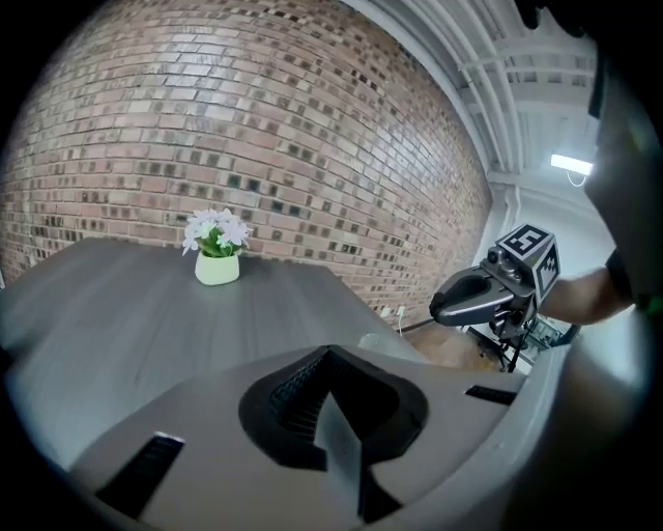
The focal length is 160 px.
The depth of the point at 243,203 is 55 cm.
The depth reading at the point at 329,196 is 70 cm.
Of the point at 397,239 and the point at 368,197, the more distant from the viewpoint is the point at 397,239.
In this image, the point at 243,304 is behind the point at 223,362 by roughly 15 cm.
